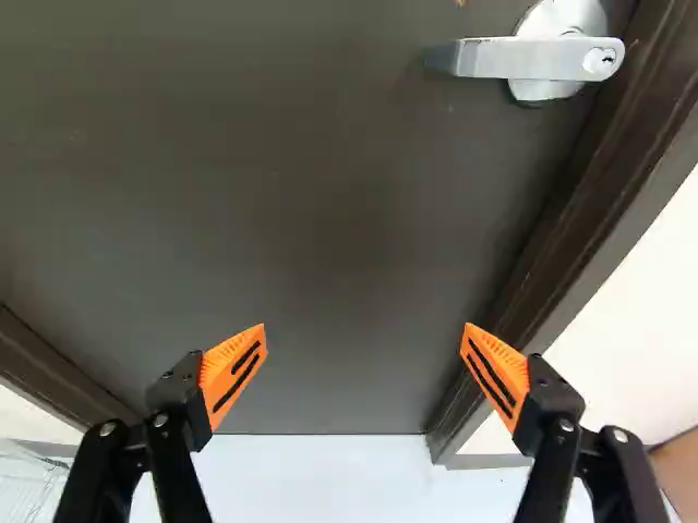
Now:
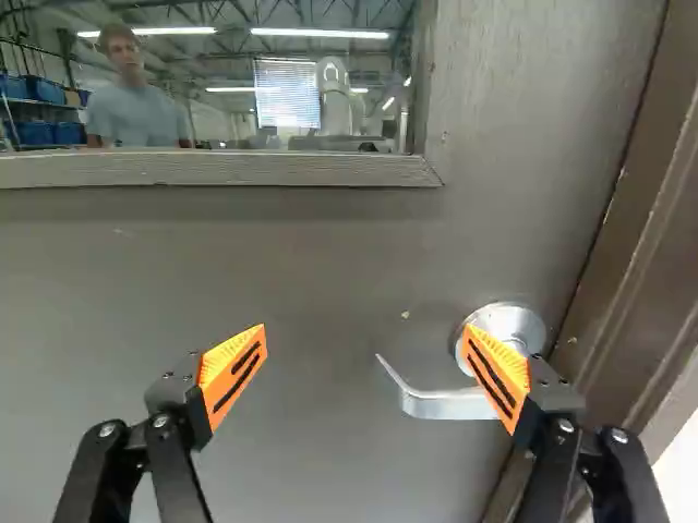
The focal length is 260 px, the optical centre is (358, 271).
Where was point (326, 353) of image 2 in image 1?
[373, 72]
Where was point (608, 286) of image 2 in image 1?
out of view
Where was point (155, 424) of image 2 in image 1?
on the gripper
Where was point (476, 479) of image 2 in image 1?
[495, 259]
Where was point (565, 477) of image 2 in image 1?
on the gripper
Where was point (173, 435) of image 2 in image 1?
on the gripper
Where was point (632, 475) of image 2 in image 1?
on the gripper
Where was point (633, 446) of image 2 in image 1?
on the gripper
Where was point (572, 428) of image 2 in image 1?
on the gripper
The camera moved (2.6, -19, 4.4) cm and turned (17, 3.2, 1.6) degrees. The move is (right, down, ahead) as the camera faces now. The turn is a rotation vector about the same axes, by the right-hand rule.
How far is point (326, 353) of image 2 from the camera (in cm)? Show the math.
Match in image 1: (373, 72)
Lens distortion: small
Corrected for the turn = (373, 72) rotated by (-17, -3.2, -1.6) degrees = (353, 174)
Shift in y = 174 − 353 = -179 px
Pixels from centre = 174 − 271 = -97 px
Depth = (focal length × move down − pixels from centre × move ahead) / shift = (260 × (-19) − (-97) × 4.4) / (-179) = (-4940 − (-426.8)) / (-179) = -4513.2 / (-179) = 25.2 cm
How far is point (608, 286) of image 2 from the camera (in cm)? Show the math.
Match in image 1: out of view, so can't triangulate
Depth by eye ≈ 20.7 cm
